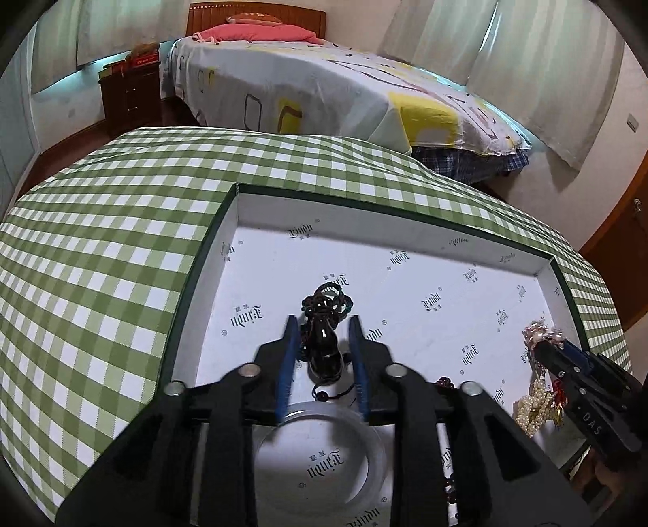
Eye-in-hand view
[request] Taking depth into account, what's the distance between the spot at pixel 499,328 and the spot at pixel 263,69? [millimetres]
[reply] They're about 668 millimetres apart.
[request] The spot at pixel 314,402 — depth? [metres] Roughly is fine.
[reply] Close to 0.11 metres.
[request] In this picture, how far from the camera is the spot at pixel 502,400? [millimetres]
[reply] About 123 millimetres from the camera.
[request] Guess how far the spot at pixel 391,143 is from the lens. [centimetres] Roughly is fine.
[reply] 34 centimetres, roughly.
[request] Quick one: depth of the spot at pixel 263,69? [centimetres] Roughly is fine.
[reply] 46 centimetres or so.
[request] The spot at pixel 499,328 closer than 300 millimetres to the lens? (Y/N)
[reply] Y
